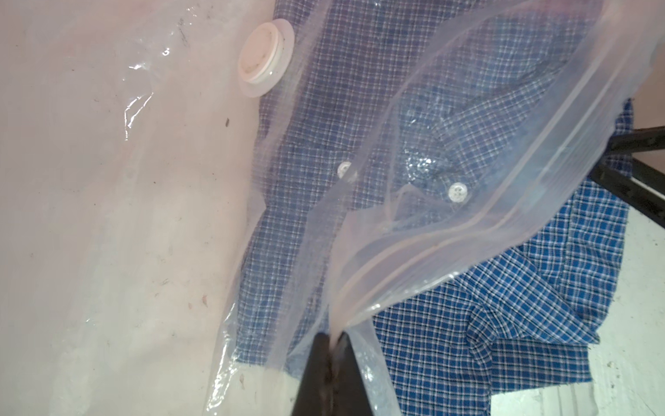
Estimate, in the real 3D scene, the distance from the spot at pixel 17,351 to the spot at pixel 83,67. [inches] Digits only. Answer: 8.7
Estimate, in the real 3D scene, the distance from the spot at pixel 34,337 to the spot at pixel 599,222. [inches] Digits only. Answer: 16.3
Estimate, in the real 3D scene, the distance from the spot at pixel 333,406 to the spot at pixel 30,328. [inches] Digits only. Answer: 11.5
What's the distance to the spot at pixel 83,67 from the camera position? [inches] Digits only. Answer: 8.9
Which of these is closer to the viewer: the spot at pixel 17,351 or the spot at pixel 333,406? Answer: spot at pixel 333,406
